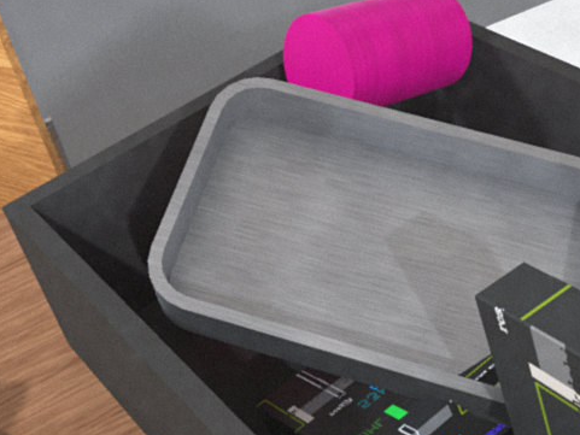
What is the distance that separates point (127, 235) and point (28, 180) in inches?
34.00

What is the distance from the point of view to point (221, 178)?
1.596 ft

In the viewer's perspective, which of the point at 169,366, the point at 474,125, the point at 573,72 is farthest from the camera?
the point at 474,125

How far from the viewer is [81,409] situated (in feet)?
1.79

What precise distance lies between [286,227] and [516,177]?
0.412 ft

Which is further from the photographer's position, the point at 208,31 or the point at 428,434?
the point at 208,31

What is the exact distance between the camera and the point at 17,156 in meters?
1.34

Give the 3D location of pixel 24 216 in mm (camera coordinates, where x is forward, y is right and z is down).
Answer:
(498, -145, -1)

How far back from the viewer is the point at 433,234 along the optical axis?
1.544ft

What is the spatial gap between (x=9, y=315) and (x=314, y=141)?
0.26m

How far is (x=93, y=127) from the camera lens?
225.3 cm

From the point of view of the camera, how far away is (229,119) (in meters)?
0.49

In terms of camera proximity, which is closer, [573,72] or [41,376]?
[573,72]

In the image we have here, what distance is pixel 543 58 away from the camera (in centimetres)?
53.4

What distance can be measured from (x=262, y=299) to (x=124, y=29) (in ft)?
7.43

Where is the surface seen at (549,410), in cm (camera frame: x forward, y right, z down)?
(34.9, 10.0, 7.5)

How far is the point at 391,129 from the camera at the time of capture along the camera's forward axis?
0.48 metres
